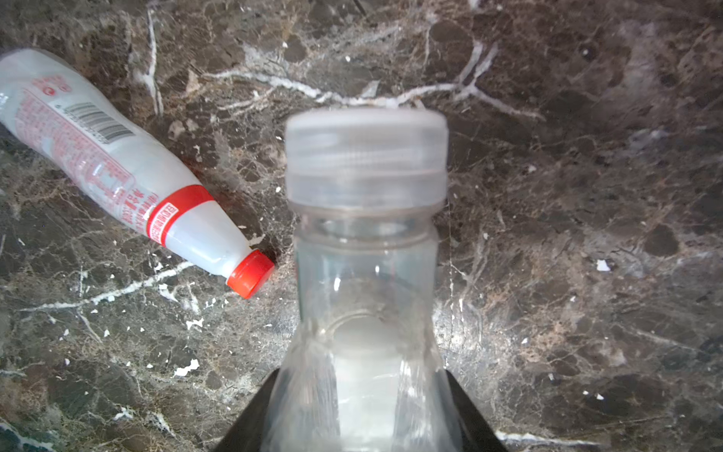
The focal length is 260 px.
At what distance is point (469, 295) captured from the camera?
0.17 meters

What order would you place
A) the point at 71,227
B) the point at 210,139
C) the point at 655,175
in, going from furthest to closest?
1. the point at 71,227
2. the point at 210,139
3. the point at 655,175

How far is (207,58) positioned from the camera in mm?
192

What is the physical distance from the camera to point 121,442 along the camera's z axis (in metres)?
0.25

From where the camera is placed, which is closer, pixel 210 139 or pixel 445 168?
pixel 445 168

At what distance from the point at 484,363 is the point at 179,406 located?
0.27 meters

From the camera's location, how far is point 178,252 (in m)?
0.17

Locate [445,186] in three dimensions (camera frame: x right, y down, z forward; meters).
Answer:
(0.054, -0.023, 0.167)

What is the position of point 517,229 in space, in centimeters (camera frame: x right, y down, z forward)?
(9.7, 0.2, 16.2)

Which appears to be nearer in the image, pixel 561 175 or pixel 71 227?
pixel 561 175

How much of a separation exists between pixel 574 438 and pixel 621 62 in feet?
0.70

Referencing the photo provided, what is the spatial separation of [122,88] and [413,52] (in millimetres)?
231

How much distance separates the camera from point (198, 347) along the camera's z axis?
0.727ft

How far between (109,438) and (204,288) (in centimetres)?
20.9

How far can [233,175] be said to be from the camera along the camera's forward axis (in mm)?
197

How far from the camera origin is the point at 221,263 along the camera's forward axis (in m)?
0.17

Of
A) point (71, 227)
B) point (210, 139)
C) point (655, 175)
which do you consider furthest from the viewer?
point (71, 227)

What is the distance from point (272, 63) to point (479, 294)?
8.04 inches

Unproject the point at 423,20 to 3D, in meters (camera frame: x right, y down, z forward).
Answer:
(0.038, -0.116, 0.161)

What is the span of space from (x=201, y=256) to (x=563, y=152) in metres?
0.23

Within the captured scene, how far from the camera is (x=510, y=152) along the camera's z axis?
15.9cm

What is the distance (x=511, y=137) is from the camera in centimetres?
15.8

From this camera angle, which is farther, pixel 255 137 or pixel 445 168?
pixel 255 137
